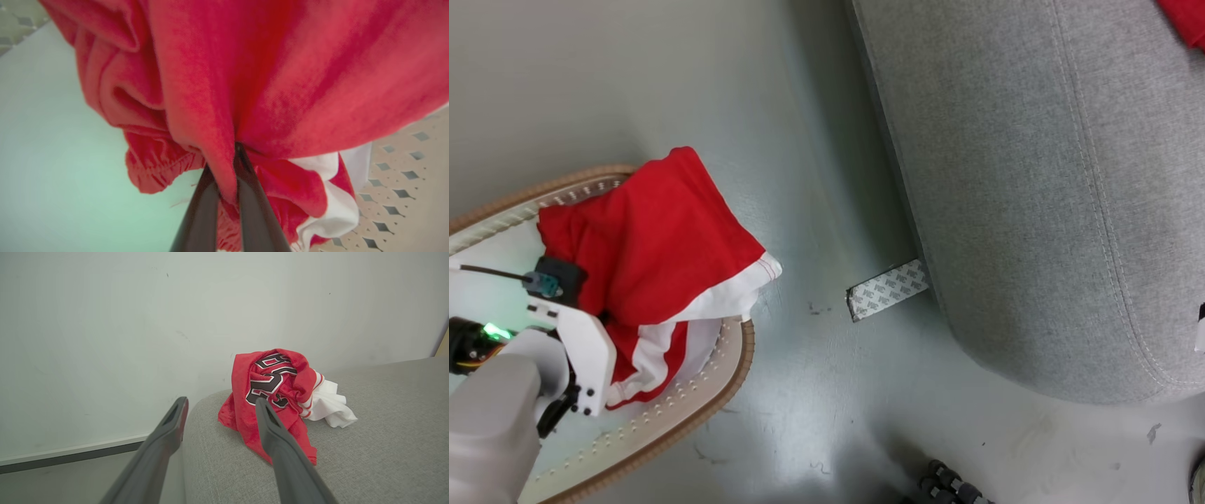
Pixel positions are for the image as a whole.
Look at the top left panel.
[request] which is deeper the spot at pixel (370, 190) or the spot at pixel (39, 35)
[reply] the spot at pixel (370, 190)
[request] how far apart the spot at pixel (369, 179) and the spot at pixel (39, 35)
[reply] 40.8 cm
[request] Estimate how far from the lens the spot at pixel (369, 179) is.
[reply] 28.0 cm
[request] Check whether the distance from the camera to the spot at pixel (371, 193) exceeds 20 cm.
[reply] yes
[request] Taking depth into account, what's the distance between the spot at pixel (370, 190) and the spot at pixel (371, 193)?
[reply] 0.6 cm
